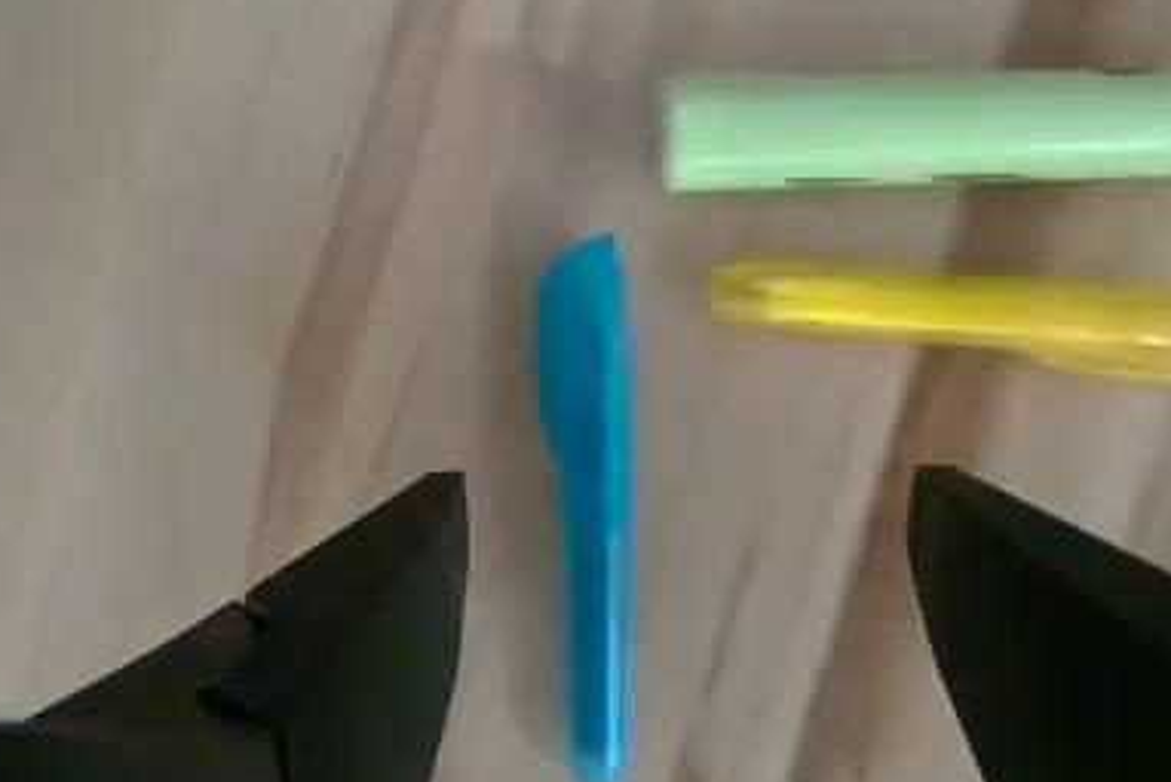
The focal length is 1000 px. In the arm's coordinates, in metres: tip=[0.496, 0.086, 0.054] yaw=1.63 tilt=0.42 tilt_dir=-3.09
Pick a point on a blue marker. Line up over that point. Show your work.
Blue marker: at (577, 295)
Where the gripper would land: (672, 474)
Error right in the image: about -0.015 m
Error up in the image: about 0.029 m
Image right, in the arm's axes = (cos(yaw), sin(yaw)) = (cos(1.63), sin(1.63)) = (-0.059, 0.998)
Image up, in the arm's axes = (-sin(yaw), cos(yaw)) = (-0.998, -0.059)
Move = error right * image right + error up * image up = -0.015 * (-0.059, 0.998) + 0.029 * (-0.998, -0.059) = (-0.028, -0.017) m
Goal = tip + move = (0.496, 0.086) + (-0.028, -0.017) = (0.468, 0.069) m
Distance to move = sqrt((-0.028)^2 + (-0.017)^2) = 0.033 m
Lined up before the move (within 0.02 m)? 0.033 >= 0.02, so no
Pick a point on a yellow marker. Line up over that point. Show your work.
Yellow marker: at (1129, 332)
Where the gripper would land: (672, 474)
Error right in the image: about 0.072 m
Error up in the image: about 0.023 m
Image right, in the arm's axes = (cos(yaw), sin(yaw)) = (cos(1.63), sin(1.63)) = (-0.059, 0.998)
Image up, in the arm's axes = (-sin(yaw), cos(yaw)) = (-0.998, -0.059)
Move = error right * image right + error up * image up = 0.072 * (-0.059, 0.998) + 0.023 * (-0.998, -0.059) = (-0.027, 0.070) m
Goal = tip + move = (0.496, 0.086) + (-0.027, 0.070) = (0.469, 0.156) m
Distance to move = sqrt((-0.027)^2 + 0.070^2) = 0.075 m
Lined up before the move (within 0.02 m)? 0.075 >= 0.02, so no
